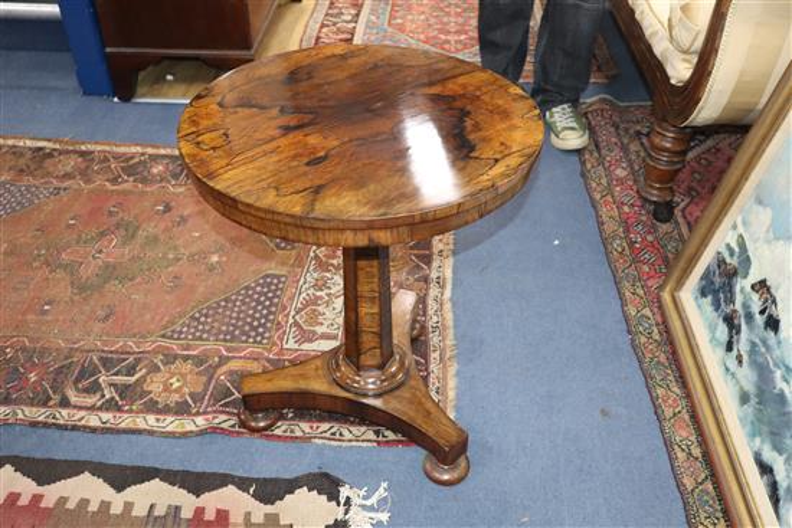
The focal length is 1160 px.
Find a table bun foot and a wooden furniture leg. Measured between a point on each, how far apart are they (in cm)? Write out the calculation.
Table bun foot: pixel (447, 471), depth: about 241.6 cm
Wooden furniture leg: pixel (367, 371), depth: about 243.3 cm
Offset in the image plane: about 26.4 cm
Depth offset = 243.3 - 241.6 = 1.7 cm
Distance = sqrt(offset in the image plane^2 + depth offset^2) = sqrt(26.4^2 + 1.7^2) = 26.5 cm
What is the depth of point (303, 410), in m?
2.56
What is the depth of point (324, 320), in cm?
278.4
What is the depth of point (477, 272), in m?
2.93
